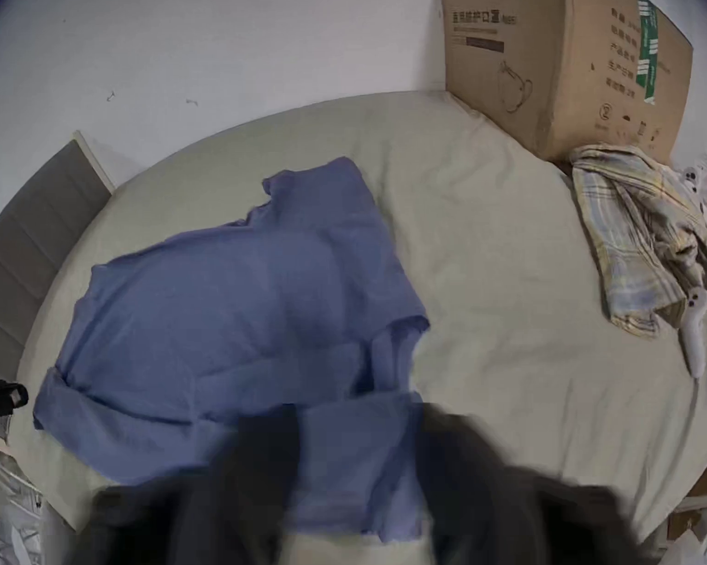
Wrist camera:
The spot at column 504, row 319 and the spot at column 337, row 228: which one is nearer to the camera?
Answer: spot at column 504, row 319
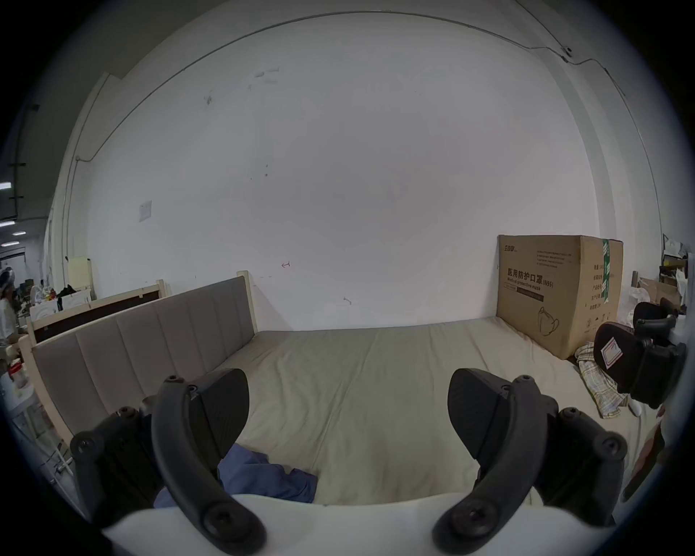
The spot at column 522, row 256 and the spot at column 363, row 377: which one is nearer to the camera?
Answer: spot at column 363, row 377
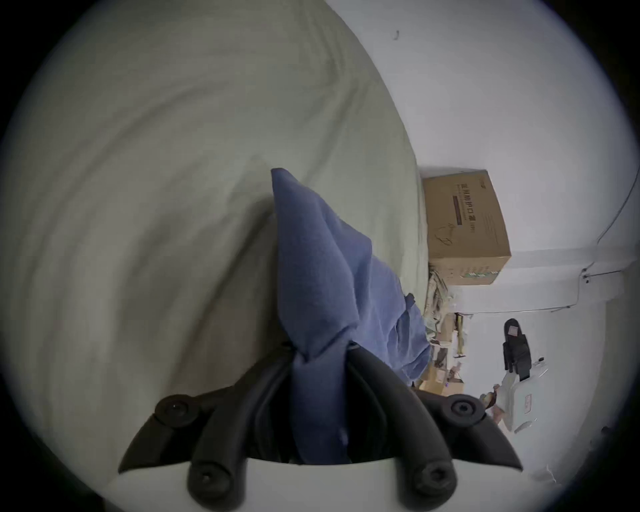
The spot at column 437, row 290 and the spot at column 310, row 100: which one is nearer to the camera?
Answer: spot at column 310, row 100
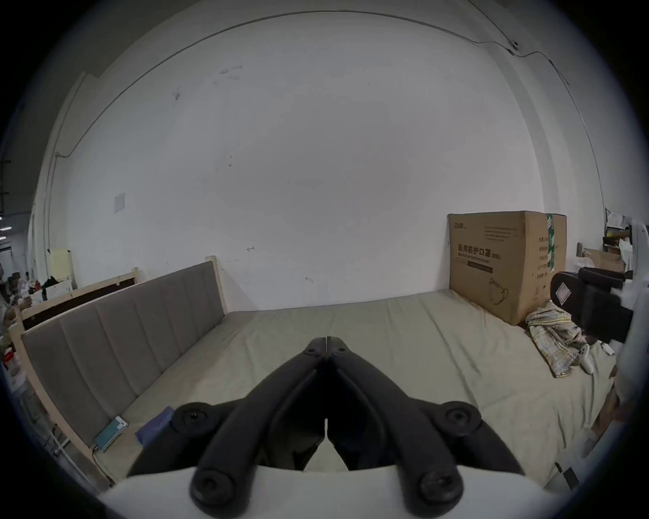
The spot at column 291, row 209 and the spot at column 416, row 368: which one is nearer to the camera?
Answer: spot at column 416, row 368
